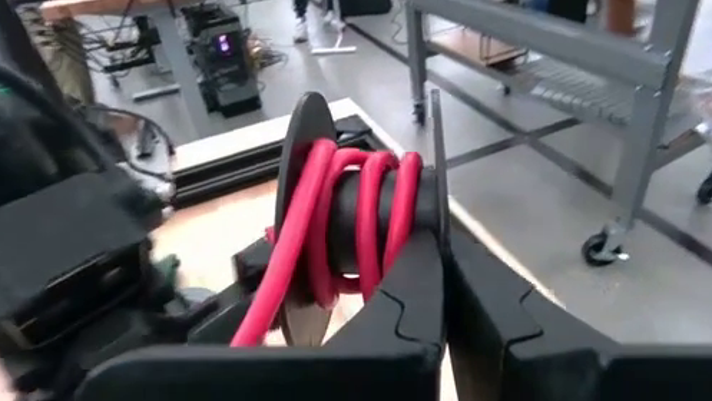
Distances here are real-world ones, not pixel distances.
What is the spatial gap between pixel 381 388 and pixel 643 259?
1.707 meters

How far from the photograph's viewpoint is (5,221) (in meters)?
0.155

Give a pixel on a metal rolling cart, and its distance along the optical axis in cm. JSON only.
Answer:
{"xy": [609, 59], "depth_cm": 114.9}

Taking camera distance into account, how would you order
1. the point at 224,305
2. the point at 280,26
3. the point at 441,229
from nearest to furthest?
the point at 441,229 → the point at 224,305 → the point at 280,26

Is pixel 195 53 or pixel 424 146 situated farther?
pixel 195 53

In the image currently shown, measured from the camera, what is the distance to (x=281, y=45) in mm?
3635

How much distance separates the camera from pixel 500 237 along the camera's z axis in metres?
1.634

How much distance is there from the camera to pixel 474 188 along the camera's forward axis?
1893 mm

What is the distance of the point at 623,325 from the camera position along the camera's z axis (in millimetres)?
1268

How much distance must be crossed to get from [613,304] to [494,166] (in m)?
0.827

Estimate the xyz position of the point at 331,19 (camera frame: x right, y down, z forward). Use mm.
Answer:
(-200, -1538, 3861)

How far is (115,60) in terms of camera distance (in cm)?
299.3

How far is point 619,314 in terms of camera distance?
129.9 cm

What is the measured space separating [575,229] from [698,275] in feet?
1.289

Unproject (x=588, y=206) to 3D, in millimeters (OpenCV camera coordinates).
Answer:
(885, 24, 1692)

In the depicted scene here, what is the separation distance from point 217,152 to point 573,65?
1049 millimetres

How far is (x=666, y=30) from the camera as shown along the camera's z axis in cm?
100.0

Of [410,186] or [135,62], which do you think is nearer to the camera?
[410,186]
